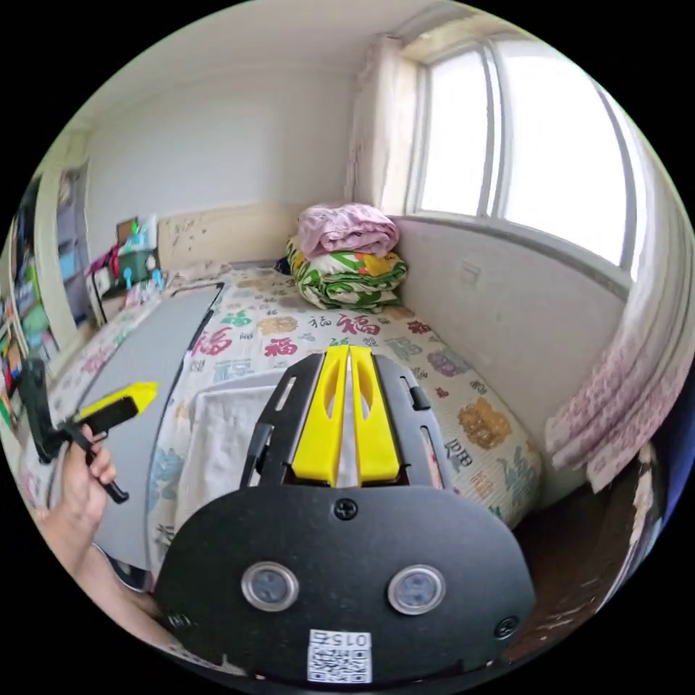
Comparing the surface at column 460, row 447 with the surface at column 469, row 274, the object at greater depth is the surface at column 469, row 274.
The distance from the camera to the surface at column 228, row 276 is 2.3 metres.
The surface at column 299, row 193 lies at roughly 2.4 metres from the camera.
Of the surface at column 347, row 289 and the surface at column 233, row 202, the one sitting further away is the surface at column 233, row 202.
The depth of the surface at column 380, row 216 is 1.5 metres.
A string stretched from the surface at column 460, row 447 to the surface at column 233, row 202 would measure 3.6 metres.
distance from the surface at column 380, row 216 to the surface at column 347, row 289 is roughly 0.8 metres
